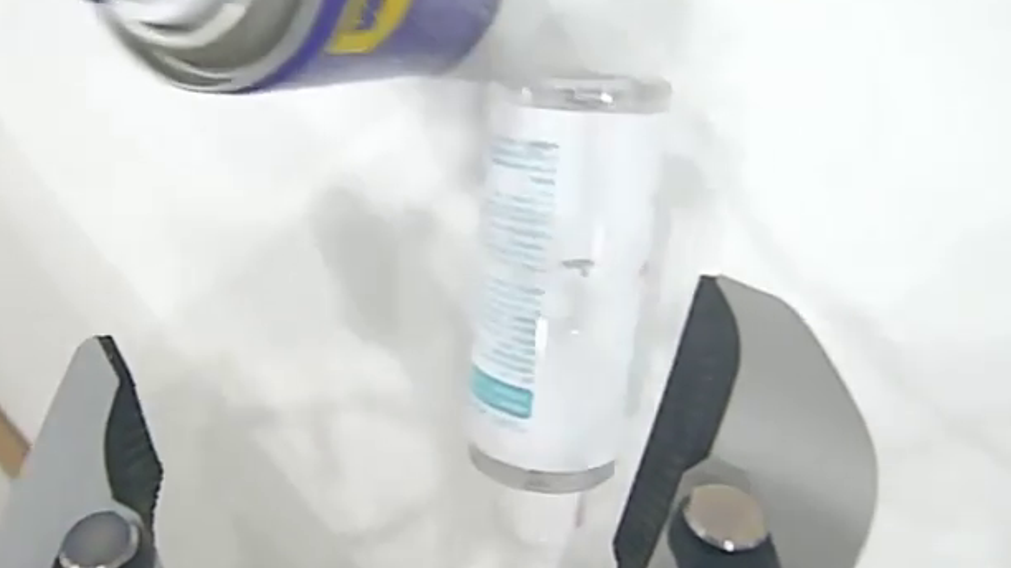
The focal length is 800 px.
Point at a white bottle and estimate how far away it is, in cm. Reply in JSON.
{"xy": [569, 205], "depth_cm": 15.9}
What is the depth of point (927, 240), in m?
0.176
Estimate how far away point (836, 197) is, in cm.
18.0
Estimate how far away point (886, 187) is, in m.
0.176
